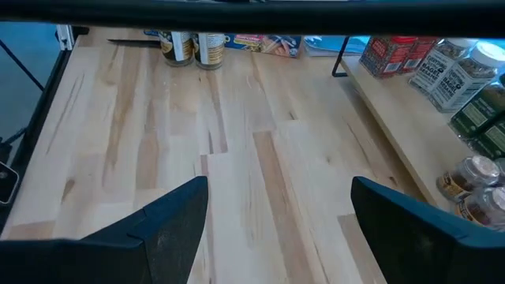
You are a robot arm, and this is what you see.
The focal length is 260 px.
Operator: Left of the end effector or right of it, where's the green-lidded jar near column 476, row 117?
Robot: right
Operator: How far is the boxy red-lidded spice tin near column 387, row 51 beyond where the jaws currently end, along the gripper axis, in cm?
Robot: 37.5 centimetres
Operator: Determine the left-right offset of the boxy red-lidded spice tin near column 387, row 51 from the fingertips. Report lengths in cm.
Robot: right 21.4 centimetres
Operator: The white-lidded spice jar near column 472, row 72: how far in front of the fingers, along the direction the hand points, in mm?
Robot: 300 millimetres
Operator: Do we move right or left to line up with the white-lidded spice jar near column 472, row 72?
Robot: right
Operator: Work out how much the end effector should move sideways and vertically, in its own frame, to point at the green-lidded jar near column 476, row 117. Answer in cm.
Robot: right 31.5 centimetres, then down 3.9 centimetres
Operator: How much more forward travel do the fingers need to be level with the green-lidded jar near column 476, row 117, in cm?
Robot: 27.2 centimetres
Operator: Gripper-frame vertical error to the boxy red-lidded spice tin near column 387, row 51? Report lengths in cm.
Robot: up 5.1 centimetres
